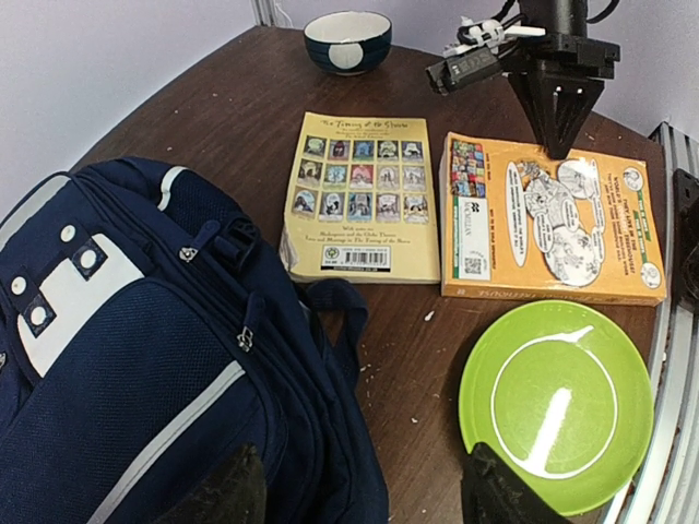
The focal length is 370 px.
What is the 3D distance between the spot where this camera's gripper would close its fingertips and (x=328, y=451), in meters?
0.09

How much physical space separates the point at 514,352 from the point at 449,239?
0.09 meters

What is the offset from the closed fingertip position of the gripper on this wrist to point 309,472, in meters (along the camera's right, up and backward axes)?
(-0.026, -0.046, -0.072)

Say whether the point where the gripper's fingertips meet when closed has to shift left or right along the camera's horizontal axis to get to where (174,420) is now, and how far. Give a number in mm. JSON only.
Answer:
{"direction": "left", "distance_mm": 95}

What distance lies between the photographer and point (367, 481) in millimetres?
182

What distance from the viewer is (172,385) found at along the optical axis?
0.564ft

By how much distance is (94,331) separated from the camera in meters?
0.19

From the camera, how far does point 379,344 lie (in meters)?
0.26

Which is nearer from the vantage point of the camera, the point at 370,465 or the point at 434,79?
the point at 370,465

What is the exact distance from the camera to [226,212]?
0.26 metres

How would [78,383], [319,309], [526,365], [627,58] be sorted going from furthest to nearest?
1. [627,58]
2. [319,309]
3. [526,365]
4. [78,383]

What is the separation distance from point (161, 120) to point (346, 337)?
407mm

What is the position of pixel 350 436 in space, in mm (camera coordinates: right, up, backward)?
(-5, -93, -196)

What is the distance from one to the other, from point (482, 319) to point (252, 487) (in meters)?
0.21

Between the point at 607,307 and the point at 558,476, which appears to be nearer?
the point at 558,476

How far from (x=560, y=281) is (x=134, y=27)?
64.0cm

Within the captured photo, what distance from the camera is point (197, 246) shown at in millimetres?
242

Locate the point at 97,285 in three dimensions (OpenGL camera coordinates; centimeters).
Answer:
(-18.2, -0.8, -21.1)

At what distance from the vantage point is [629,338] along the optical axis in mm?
239

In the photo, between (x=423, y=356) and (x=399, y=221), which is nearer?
(x=423, y=356)

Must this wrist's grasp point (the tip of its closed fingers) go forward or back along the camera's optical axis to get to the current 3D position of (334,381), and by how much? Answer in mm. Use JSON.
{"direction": "forward", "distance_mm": 117}

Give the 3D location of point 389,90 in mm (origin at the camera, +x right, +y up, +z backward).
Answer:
(37, 224, -411)

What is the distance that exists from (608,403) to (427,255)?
18.0cm

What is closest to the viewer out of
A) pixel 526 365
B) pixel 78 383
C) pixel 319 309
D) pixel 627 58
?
pixel 78 383

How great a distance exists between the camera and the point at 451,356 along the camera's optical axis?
24.7 centimetres

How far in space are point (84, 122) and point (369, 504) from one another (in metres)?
0.59

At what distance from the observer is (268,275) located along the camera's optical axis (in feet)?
0.79
